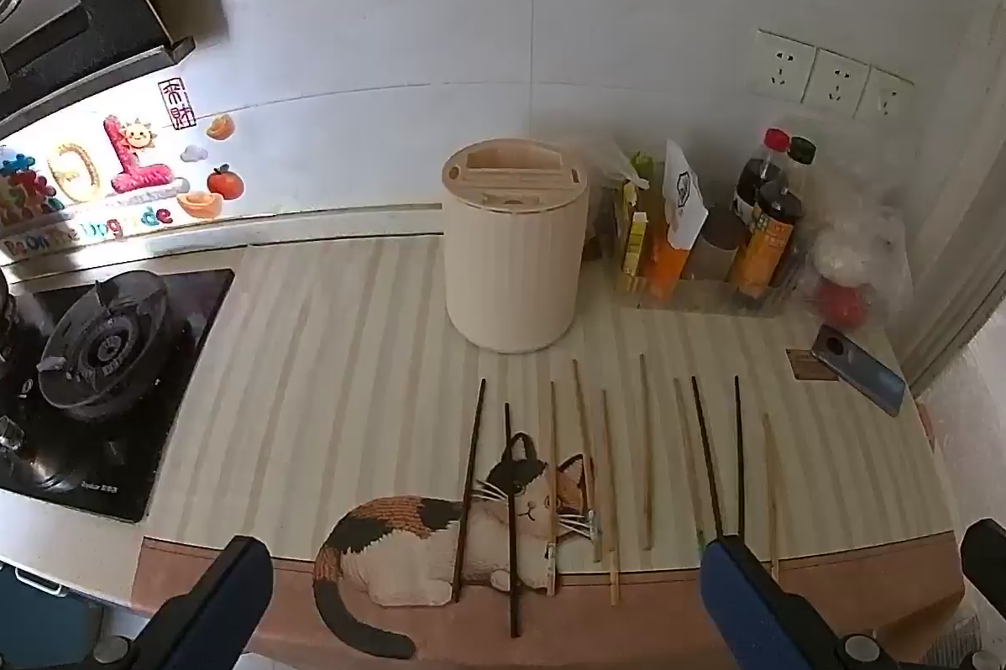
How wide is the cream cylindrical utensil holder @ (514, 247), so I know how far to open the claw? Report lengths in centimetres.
I'd put it at 13.9 cm.
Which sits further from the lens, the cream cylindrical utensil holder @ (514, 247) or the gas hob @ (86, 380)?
the gas hob
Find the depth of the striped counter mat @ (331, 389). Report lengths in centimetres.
56.5 cm.
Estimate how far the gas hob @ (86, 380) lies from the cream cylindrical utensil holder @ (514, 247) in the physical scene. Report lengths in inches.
Straight line: 22.7 in.
